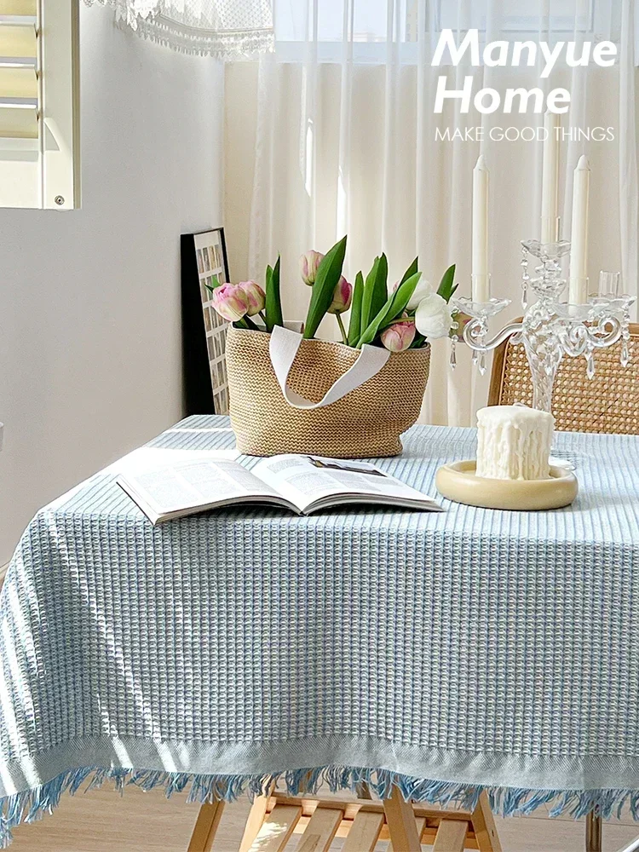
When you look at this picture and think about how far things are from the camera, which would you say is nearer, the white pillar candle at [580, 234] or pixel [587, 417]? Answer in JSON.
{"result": "white pillar candle at [580, 234]"}

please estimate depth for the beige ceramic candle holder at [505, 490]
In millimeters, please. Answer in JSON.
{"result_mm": 2072}

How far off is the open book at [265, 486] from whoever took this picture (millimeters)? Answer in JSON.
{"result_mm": 2074}

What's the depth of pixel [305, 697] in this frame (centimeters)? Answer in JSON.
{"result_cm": 198.8}

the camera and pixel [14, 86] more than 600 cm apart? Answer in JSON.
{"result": false}

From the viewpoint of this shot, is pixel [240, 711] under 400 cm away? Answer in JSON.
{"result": true}

